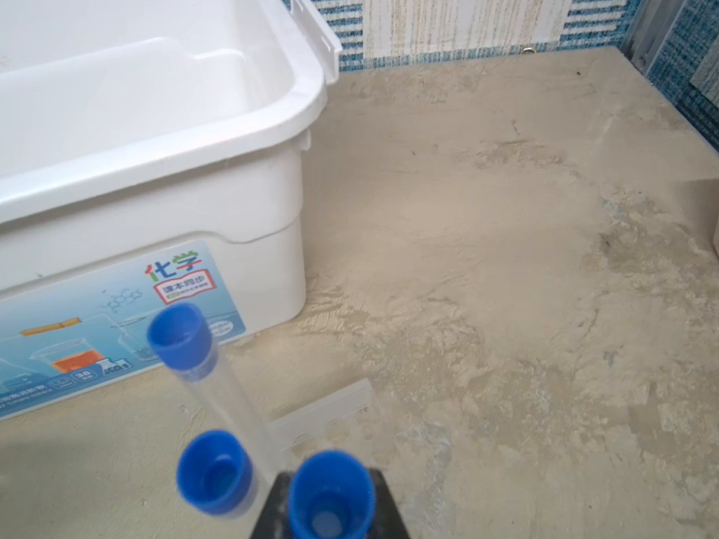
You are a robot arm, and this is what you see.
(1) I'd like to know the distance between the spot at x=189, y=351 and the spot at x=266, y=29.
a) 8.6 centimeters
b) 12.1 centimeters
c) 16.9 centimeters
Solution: c
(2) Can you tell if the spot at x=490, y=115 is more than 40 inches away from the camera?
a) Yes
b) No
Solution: b
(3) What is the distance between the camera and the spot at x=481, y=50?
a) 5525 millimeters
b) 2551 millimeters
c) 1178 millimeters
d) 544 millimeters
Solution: d
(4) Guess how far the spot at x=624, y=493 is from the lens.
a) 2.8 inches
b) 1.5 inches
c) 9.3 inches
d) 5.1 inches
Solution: c
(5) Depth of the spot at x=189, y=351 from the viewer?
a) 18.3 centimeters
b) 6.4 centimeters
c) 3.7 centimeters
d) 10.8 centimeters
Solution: d
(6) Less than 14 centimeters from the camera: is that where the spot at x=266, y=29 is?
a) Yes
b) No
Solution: b
